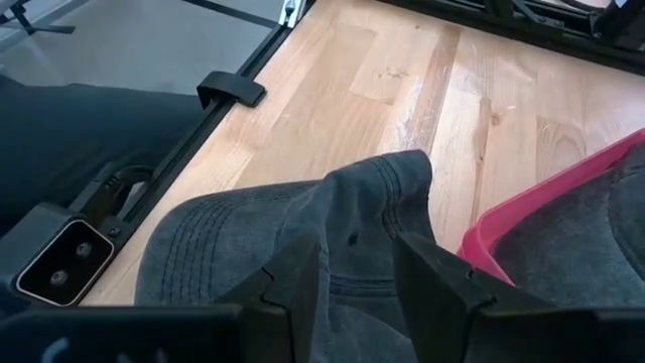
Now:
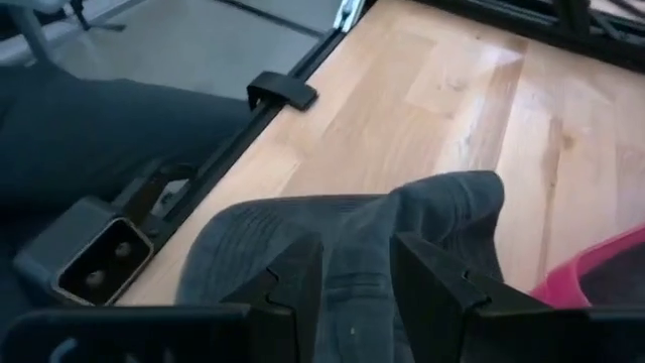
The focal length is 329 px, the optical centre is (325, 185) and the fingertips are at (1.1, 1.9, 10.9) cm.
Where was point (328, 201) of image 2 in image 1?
[276, 188]
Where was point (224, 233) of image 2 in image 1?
[178, 226]
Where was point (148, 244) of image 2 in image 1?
[110, 243]
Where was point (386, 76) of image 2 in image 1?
[331, 68]
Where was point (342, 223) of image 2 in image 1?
[286, 208]
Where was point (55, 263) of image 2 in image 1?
[16, 267]
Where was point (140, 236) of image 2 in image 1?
[101, 236]
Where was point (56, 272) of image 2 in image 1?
[18, 275]
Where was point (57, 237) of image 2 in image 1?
[15, 243]
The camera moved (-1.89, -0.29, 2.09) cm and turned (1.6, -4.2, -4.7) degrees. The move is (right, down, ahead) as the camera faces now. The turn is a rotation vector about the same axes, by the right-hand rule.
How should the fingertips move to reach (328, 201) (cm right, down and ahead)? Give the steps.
Same point in image 1: (276, 188)
Lens distortion: small
With the camera's turn undone = (276, 188) rotated by (-1.6, 4.2, 4.7) degrees = (300, 194)
Parallax in x = 300 - 328 = -28 px
Pixels from centre = 300 - 325 = -25 px
Depth = (focal length * move right - pixels from centre * move ahead) / parallax = (329 * (-1.89) - (-25) * 2.09) / (-28) = (-621.81 - (-52.25)) / (-28) = -569.56 / (-28) = 20.3 cm
Right of the camera = (x - centre x) * depth / focal length = (328 - 325) * 20.3 / 329 = 0.2 cm
Down from the camera = (y - centre y) * depth / focal length = (201 - 185) * 20.3 / 329 = 1.0 cm
From the fingertips = (right, down, depth) - fingertips = (0.2, 1.0, 20.3) - (1.1, 1.9, 10.9) = (-0.9, -0.9, 9.4) cm
If I closed now, would that point be between the fingertips? no
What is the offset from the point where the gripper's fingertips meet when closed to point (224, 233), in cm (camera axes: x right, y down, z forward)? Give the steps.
Same point in image 1: (178, 226)
Lens distortion: small
With the camera's turn undone = (178, 226) rotated by (-1.6, 4.2, 4.7) degrees = (202, 223)
Parallax in x = 202 - 224 = -22 px
Pixels from centre = 202 - 325 = -123 px
Depth = (focal length * move right - pixels from centre * move ahead) / parallax = (329 * (-1.89) - (-123) * 2.09) / (-22) = (-621.81 - (-257.07)) / (-22) = -364.74 / (-22) = 16.6 cm
Right of the camera = (x - centre x) * depth / focal length = (224 - 325) * 16.6 / 329 = -5.1 cm
Down from the camera = (y - centre y) * depth / focal length = (233 - 185) * 16.6 / 329 = 2.4 cm
From the fingertips = (right, down, depth) - fingertips = (-5.1, 2.4, 16.6) - (1.1, 1.9, 10.9) = (-6.2, 0.5, 5.7) cm
If I closed now, would that point be between the fingertips? no
